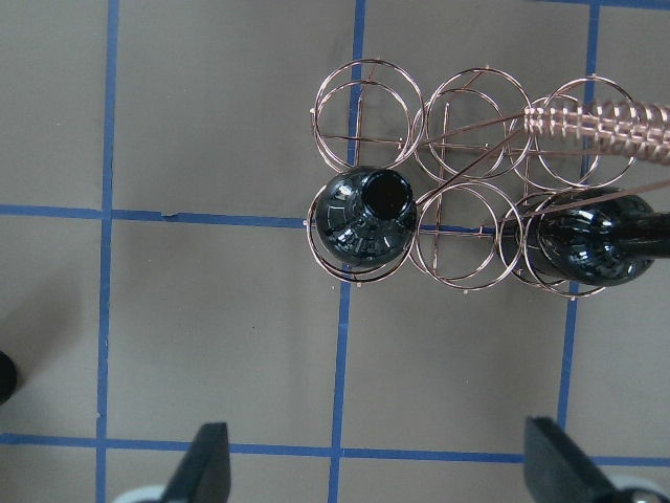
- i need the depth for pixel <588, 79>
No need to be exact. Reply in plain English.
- Estimated at 39 cm.
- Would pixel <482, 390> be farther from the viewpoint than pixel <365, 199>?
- Yes
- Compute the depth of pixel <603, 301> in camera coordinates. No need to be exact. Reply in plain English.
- It's about 51 cm away.
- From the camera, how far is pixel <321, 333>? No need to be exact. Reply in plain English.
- Approximately 50 cm.
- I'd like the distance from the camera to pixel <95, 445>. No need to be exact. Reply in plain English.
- About 50 cm from the camera.
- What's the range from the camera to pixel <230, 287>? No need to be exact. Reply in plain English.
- Maybe 49 cm.
